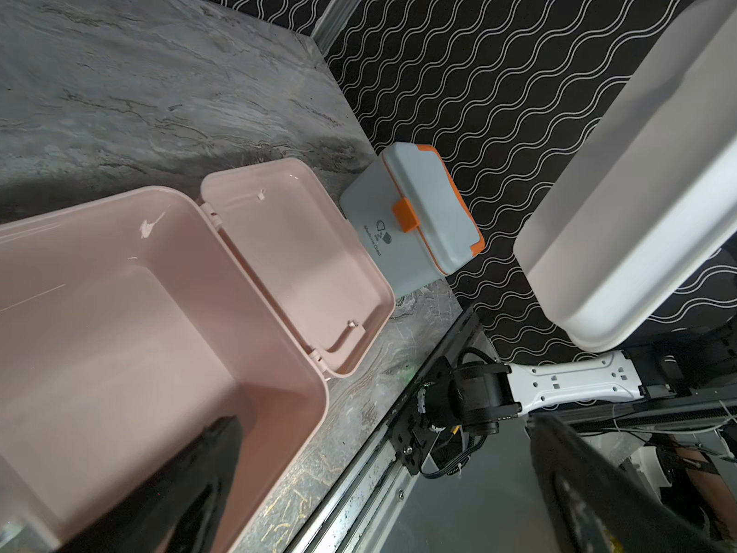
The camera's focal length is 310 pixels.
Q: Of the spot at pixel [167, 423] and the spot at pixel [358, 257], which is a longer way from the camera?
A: The spot at pixel [358, 257]
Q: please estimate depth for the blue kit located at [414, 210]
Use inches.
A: Around 18.3 inches
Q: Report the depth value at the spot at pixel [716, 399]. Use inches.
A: Around 14.4 inches
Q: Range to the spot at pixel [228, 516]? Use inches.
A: Around 9.1 inches
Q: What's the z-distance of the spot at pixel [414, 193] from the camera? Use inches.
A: Around 18.2 inches
